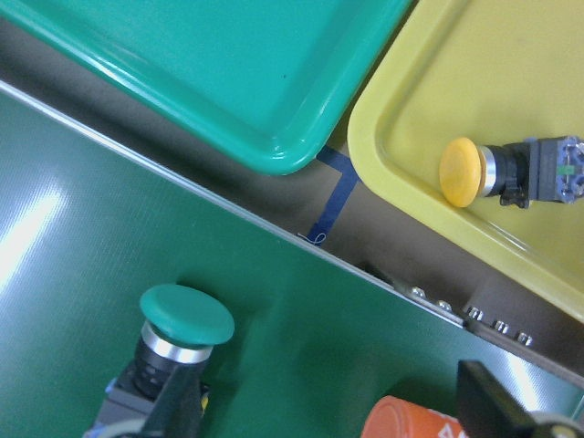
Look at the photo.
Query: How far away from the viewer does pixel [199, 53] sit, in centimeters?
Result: ~23.8 cm.
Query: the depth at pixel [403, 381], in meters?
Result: ~0.195 m.
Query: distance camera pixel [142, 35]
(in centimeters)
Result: ~23.5 cm.
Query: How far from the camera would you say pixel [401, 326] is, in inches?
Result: ~7.5 in.
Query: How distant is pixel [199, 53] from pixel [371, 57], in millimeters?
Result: ~96 mm.
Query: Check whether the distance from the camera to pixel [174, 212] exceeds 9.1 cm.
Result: Yes.
